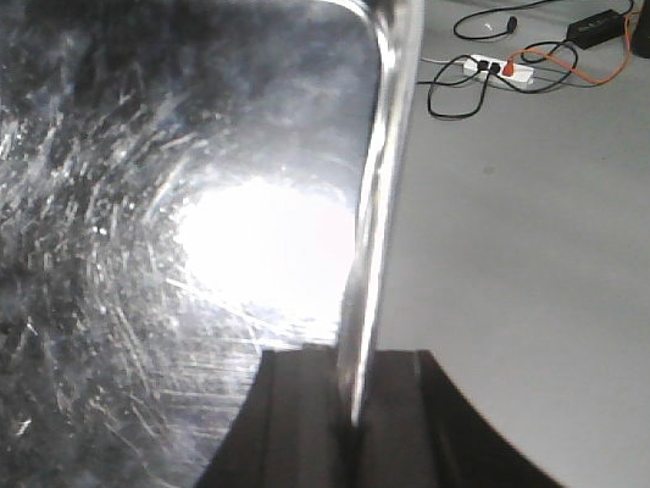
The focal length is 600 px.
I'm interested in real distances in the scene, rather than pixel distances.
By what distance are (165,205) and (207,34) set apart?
5.1cm

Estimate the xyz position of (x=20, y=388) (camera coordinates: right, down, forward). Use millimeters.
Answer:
(-82, 39, 166)

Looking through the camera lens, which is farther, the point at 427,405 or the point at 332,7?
the point at 332,7

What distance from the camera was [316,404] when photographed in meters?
0.092

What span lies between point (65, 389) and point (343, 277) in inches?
3.15

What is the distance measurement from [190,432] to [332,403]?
0.074m

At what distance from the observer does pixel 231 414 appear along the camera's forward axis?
0.154 m

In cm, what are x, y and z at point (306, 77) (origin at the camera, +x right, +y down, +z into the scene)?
(-0.5, -4.5, 16.3)

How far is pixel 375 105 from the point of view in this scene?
6.20 inches

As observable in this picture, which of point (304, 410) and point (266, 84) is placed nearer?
point (304, 410)

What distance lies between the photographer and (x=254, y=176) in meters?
0.163

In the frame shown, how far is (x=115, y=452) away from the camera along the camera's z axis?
15.7 cm

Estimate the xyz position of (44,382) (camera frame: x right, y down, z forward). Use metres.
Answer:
(-0.075, 0.037, 0.164)

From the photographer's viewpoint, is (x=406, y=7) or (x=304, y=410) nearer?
(x=304, y=410)

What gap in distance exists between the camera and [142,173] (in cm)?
17.0

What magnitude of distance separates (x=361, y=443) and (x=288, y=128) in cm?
9.7

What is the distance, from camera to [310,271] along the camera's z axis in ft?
0.501

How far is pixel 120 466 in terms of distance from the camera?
0.157 m

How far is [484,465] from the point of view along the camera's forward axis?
7.3 centimetres

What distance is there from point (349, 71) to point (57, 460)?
0.128m

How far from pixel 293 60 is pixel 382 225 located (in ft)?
0.180
